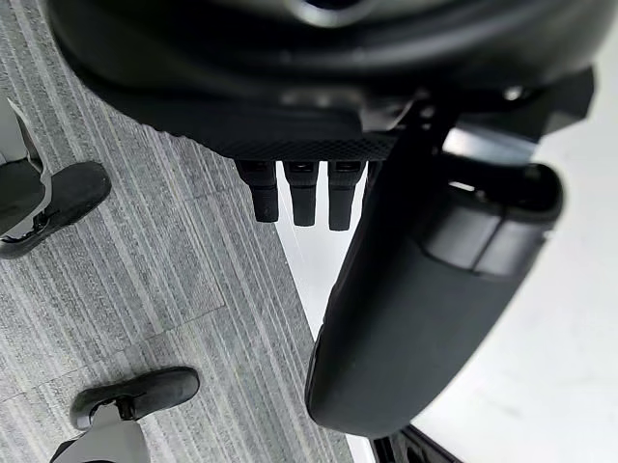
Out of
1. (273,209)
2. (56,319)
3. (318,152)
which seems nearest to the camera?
(318,152)

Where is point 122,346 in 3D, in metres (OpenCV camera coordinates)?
(-0.349, 0.178, 0.501)

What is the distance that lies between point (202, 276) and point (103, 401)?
0.26 meters

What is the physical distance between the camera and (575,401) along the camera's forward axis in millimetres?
194

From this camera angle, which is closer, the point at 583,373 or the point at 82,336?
the point at 583,373

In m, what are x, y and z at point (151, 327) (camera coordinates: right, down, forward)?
(-0.308, 0.149, 0.518)

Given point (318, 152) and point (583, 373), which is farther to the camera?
point (583, 373)

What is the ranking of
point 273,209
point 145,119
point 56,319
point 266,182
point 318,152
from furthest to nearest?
point 56,319 > point 273,209 > point 266,182 > point 318,152 > point 145,119

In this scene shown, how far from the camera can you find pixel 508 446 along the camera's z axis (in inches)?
10.31

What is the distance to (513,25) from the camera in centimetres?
3.8

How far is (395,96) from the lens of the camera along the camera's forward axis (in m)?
0.05

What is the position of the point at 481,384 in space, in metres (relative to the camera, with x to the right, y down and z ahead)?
(0.147, 0.128, 0.264)

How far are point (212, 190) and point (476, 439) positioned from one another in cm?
54.2

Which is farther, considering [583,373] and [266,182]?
[583,373]

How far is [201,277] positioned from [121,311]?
5.47 inches

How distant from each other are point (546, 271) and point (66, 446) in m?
0.60

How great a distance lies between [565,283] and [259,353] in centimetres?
54.9

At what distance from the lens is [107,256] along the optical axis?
0.49 meters

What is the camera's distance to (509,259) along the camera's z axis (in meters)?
0.04

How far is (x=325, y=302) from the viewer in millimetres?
523

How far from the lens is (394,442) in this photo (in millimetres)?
488

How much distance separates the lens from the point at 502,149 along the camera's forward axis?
0.05 metres

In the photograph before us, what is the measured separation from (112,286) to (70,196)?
159mm
